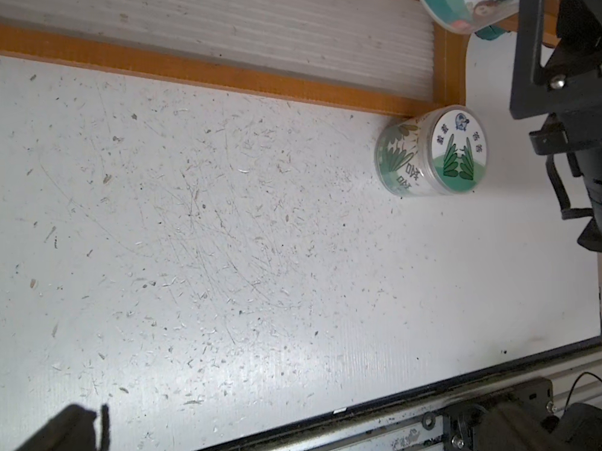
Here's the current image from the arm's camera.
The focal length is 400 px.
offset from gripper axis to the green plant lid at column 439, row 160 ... right: 140 mm / down: 56 mm
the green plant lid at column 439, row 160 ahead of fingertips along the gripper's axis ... 297 mm
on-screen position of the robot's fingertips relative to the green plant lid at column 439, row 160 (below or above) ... below
